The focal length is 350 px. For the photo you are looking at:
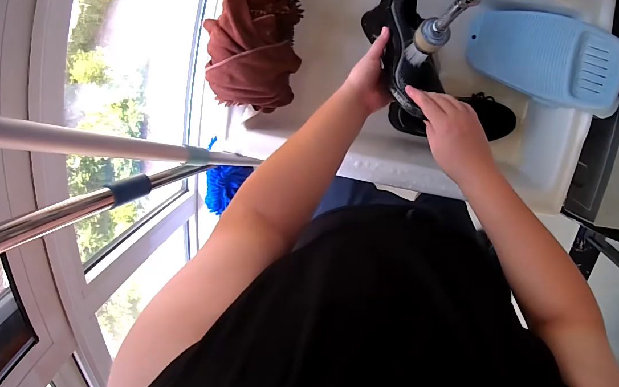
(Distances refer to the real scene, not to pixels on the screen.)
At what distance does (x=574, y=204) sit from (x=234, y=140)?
2.369ft

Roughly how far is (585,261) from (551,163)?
134.3cm

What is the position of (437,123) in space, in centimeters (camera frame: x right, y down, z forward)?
(16.8, -9.2, 43.7)

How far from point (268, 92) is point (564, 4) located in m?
0.58

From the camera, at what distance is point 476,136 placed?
0.43 meters

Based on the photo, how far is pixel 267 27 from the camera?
1.765 feet

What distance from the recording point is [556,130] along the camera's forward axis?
564 millimetres

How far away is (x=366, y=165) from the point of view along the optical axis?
0.61 meters

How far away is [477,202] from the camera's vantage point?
42.5 cm

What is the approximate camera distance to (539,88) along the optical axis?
0.54 m

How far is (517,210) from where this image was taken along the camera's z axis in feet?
1.31

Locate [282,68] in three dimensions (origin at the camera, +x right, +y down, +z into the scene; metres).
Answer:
(-0.052, -0.214, 0.583)

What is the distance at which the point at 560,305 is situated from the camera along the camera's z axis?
0.32 meters

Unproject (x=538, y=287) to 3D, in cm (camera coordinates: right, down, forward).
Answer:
(27.1, 12.3, 35.0)

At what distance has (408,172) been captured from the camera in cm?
60.8
